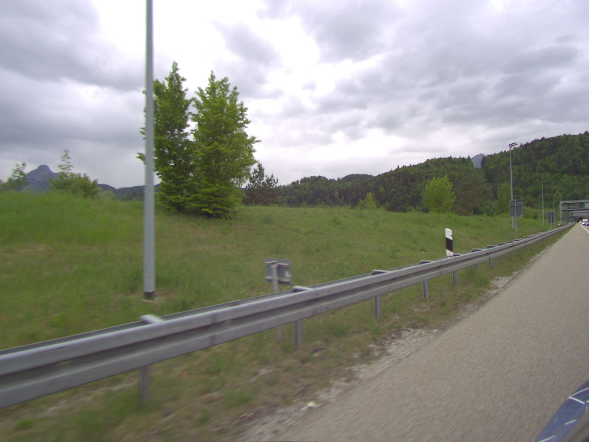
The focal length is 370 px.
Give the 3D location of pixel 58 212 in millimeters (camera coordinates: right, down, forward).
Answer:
(-7379, -248, 11253)

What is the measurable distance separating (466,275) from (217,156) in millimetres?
10304

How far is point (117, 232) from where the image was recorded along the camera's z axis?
10676mm

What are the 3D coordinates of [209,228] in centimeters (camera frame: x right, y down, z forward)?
(-312, 27, 1326)

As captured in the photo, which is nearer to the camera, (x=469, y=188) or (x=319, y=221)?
(x=319, y=221)

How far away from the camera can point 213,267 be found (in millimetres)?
9008

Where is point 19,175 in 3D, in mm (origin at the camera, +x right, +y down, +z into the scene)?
(-13200, -2100, 17226)

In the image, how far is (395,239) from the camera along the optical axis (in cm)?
1809

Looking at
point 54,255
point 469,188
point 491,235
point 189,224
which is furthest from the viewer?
point 469,188

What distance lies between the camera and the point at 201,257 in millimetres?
10075

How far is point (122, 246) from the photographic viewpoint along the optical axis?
31.5 feet

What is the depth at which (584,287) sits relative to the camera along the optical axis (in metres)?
8.14

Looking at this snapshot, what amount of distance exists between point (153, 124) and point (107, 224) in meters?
5.78

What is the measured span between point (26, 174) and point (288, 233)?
13243mm

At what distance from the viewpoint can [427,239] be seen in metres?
19.2

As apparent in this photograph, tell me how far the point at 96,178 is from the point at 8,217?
28.0ft

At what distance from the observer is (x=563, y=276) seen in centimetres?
989

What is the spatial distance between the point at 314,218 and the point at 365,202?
1705cm

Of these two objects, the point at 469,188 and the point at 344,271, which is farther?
the point at 469,188

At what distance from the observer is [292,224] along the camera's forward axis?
16645 mm

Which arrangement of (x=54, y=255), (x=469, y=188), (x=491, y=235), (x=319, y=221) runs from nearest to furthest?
(x=54, y=255) < (x=319, y=221) < (x=491, y=235) < (x=469, y=188)

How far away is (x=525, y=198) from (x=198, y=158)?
103 feet

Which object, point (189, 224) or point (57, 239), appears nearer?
point (57, 239)
